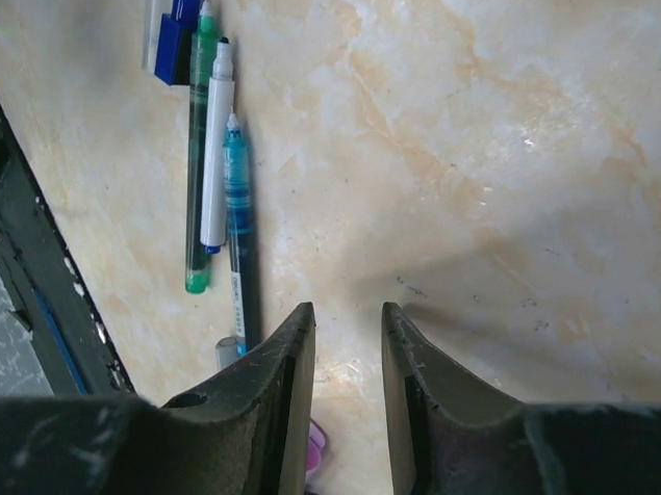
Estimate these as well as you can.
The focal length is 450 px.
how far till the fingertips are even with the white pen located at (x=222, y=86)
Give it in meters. 0.069 meters
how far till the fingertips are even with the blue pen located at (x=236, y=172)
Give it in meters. 0.051 meters
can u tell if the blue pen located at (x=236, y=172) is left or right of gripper left
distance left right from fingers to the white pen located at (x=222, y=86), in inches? 1.8 inches left
